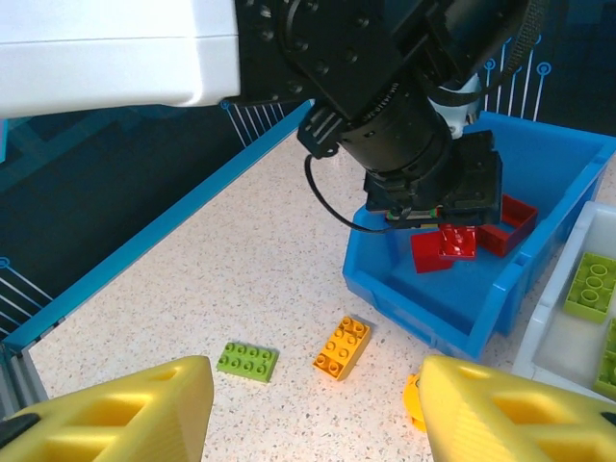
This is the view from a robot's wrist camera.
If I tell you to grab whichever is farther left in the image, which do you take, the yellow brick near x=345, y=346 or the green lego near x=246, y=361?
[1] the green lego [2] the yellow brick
[1] the green lego
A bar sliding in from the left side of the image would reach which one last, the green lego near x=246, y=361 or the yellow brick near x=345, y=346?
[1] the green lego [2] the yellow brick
[2] the yellow brick
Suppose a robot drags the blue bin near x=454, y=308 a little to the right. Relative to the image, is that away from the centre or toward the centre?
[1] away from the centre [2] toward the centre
[1] away from the centre
